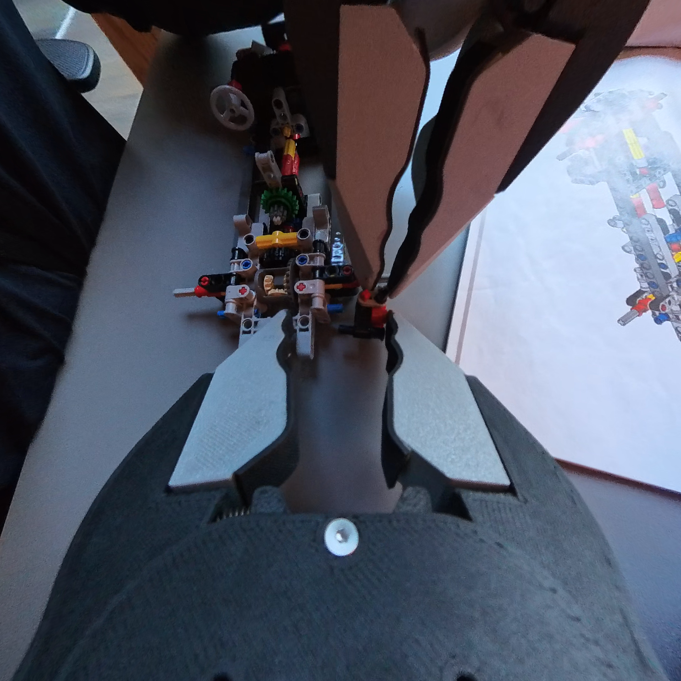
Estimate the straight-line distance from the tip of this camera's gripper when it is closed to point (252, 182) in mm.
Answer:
112

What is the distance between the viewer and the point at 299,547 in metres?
0.048

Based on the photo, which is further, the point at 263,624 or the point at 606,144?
the point at 606,144

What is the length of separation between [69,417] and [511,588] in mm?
238

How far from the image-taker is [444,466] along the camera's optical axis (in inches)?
2.58

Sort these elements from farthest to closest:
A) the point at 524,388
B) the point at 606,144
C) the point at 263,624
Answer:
the point at 606,144 > the point at 524,388 > the point at 263,624

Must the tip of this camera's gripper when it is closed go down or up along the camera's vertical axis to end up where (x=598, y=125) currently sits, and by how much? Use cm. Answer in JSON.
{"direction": "up", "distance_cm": 11.3}

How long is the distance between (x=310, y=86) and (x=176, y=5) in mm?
244

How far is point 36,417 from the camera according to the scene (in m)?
0.176

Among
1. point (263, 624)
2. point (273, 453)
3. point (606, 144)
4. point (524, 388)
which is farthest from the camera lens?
point (606, 144)

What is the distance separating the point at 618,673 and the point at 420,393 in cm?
5.7

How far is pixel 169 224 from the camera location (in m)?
0.210

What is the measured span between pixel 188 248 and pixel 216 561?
0.668 ft

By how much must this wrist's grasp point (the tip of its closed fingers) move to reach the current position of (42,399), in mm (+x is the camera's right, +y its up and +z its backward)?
(-187, -51, -27)

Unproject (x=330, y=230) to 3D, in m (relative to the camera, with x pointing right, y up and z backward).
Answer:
(-0.006, 0.066, -0.171)

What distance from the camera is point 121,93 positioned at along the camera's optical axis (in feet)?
4.629

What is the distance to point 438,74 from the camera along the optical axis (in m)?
0.207

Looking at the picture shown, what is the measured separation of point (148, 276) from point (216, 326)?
70 millimetres

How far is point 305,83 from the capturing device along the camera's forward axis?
79mm

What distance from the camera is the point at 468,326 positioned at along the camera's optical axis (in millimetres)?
151

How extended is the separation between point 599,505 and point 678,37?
0.271 meters

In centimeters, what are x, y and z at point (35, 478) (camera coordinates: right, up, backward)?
(-18.2, -8.2, -17.1)

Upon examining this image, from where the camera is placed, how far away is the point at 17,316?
16.1 centimetres

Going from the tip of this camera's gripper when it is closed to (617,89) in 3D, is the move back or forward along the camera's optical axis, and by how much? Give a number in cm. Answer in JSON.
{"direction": "forward", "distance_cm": 2.1}

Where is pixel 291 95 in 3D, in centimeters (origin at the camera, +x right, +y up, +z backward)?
(-3.0, 14.9, -17.4)

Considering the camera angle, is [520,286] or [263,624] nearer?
[263,624]
